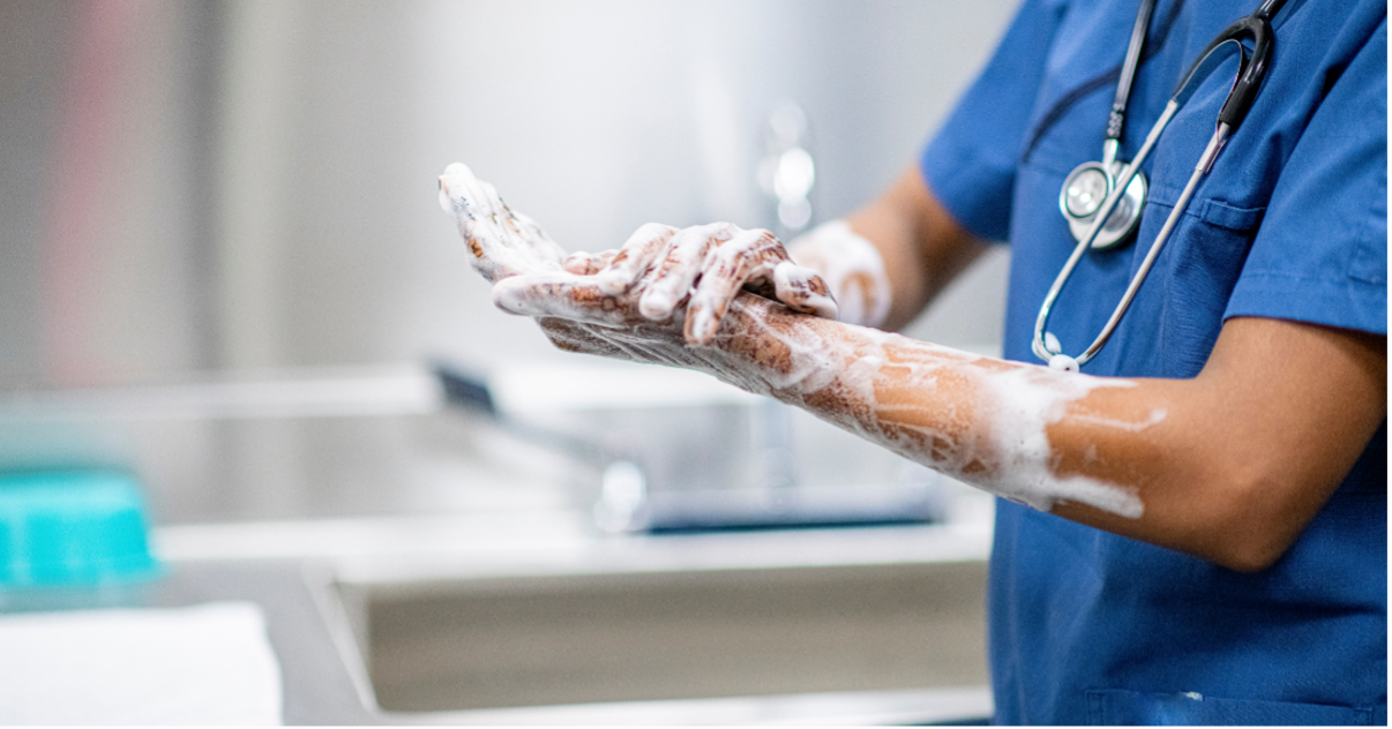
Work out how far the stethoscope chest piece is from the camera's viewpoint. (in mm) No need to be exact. 709 mm.
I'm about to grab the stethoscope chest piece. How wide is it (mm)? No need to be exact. 45 mm.
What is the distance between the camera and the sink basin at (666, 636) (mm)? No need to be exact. 1152 mm.
